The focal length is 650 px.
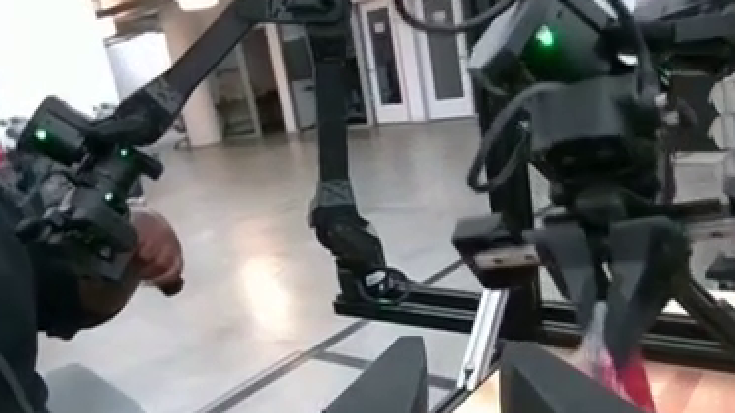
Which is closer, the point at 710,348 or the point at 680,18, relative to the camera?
the point at 680,18

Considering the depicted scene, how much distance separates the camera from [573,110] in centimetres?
31.6

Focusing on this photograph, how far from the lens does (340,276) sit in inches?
33.03

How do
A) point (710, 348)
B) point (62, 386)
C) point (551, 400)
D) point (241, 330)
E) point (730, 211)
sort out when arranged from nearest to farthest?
1. point (551, 400)
2. point (730, 211)
3. point (710, 348)
4. point (62, 386)
5. point (241, 330)

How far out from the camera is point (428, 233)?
3.181 meters

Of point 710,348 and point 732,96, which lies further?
point 732,96

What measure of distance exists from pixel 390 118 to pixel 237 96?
4.049 feet

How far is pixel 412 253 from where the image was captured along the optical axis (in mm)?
2950

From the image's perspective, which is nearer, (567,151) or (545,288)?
(567,151)

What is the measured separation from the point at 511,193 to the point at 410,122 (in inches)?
189.07

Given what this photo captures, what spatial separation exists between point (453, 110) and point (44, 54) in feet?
9.582

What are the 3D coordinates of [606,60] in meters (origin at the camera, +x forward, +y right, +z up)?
(0.374, 0.140, 0.085)

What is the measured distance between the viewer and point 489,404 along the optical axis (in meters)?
0.579

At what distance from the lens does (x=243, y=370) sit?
2500 millimetres

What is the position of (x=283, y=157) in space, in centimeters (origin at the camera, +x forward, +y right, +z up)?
(528.9, -68.0, 38.7)

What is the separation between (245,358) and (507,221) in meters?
2.381

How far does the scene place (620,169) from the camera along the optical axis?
33.2 cm

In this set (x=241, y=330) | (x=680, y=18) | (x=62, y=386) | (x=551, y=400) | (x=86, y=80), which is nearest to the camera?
(x=551, y=400)

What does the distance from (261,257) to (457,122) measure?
7.346 feet

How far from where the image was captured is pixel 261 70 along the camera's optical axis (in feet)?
16.613

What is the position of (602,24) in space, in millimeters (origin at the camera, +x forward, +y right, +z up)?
(376, 138, 106)

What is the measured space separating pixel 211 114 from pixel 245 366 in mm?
3167

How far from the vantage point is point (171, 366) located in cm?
263.2
